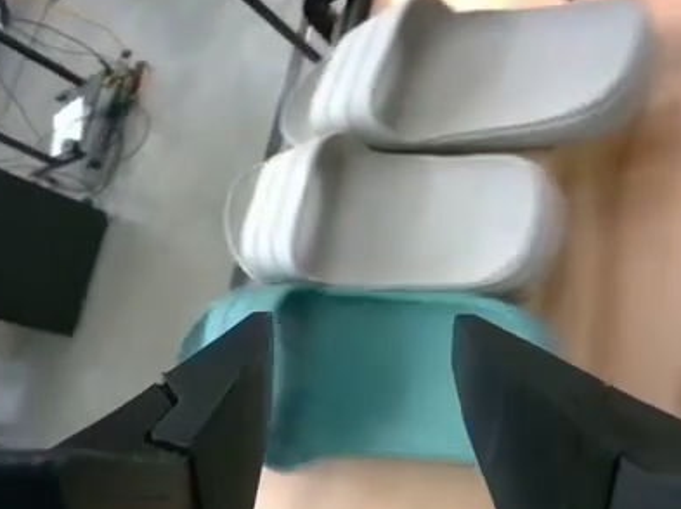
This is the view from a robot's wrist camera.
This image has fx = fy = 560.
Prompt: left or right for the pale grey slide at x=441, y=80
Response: right

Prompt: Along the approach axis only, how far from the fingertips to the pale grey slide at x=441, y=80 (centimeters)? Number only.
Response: 26.5

